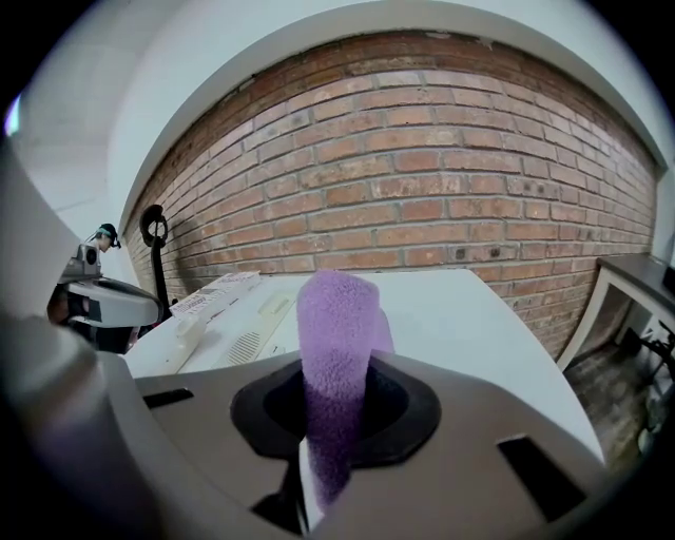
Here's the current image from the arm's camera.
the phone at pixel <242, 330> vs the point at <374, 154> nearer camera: phone at pixel <242, 330>
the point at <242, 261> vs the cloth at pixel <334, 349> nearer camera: cloth at pixel <334, 349>
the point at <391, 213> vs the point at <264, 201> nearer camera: point at <391, 213>
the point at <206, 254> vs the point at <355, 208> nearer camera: point at <355, 208>
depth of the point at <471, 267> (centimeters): 36.0
